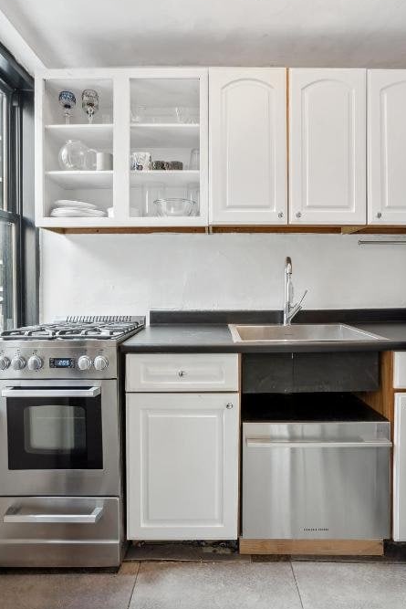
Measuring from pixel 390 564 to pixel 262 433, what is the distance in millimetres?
760

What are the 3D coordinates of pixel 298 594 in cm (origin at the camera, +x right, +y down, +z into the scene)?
(36, 109, 152)

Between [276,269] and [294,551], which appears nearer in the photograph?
[294,551]

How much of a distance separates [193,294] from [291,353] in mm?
787

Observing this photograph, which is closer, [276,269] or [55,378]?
[55,378]

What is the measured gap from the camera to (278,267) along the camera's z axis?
2.31 m

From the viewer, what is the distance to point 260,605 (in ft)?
4.84

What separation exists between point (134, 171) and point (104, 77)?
486 mm

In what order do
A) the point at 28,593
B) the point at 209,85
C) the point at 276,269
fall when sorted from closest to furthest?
1. the point at 28,593
2. the point at 209,85
3. the point at 276,269

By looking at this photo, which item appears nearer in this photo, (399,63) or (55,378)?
(55,378)

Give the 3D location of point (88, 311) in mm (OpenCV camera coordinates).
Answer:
(-670, 41, 2352)

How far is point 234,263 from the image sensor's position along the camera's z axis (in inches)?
91.1

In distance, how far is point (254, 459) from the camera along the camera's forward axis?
1.69 m

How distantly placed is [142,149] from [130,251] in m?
0.59

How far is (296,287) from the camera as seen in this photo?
2.32 metres

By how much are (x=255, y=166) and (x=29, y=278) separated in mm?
1437

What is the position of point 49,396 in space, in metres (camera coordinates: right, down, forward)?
(-0.62, 0.37, 1.64)

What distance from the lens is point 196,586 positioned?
5.14 ft

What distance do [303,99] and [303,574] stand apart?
2116 millimetres

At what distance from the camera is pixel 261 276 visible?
2.31 metres

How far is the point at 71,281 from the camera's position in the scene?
2353 millimetres

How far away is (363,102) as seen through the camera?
192 centimetres

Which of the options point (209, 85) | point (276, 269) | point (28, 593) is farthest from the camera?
point (276, 269)
